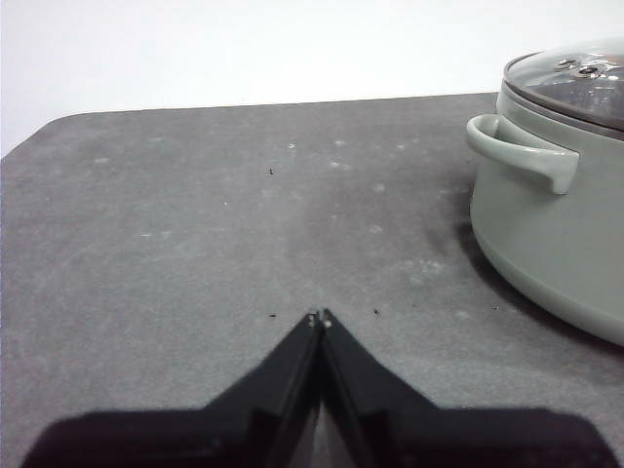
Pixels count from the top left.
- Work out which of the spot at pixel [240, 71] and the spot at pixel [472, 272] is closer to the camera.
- the spot at pixel [472, 272]
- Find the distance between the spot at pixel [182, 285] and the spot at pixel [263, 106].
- 18.1 inches
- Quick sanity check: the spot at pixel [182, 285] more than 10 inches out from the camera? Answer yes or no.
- yes
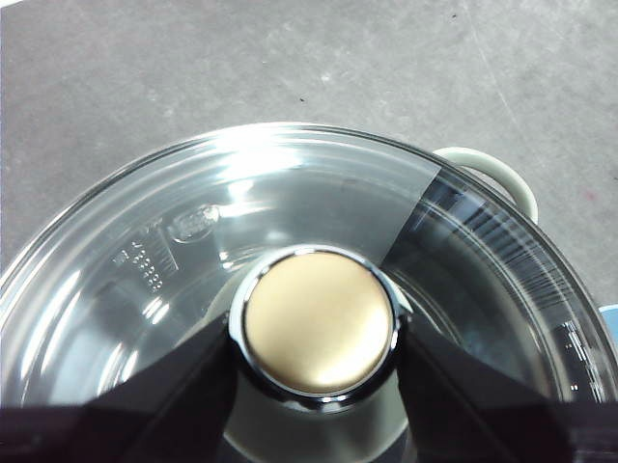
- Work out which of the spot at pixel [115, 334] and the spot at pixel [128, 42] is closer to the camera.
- the spot at pixel [115, 334]
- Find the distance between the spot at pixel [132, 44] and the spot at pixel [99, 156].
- 5.7 inches
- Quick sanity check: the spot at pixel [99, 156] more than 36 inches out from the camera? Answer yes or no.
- no
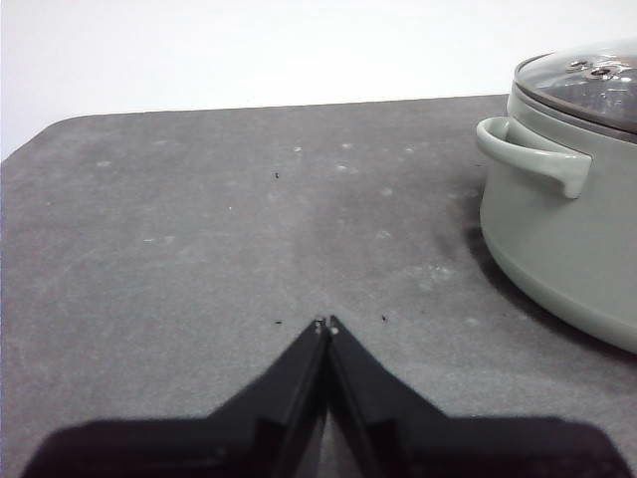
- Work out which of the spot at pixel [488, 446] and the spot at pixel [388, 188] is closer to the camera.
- the spot at pixel [488, 446]
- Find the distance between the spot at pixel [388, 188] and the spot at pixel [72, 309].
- 12.1 inches
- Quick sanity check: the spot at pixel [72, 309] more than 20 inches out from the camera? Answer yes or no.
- no
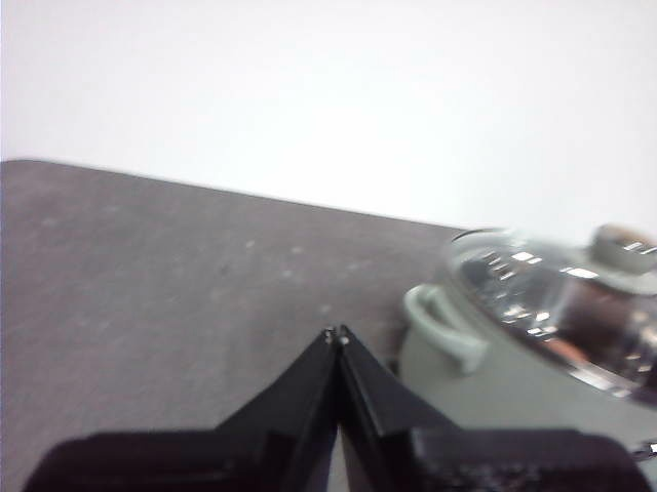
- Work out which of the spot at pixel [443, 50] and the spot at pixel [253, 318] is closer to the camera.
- the spot at pixel [253, 318]
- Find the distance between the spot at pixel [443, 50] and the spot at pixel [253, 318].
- 21.3 inches
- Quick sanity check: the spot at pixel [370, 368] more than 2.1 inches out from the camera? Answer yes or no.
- yes
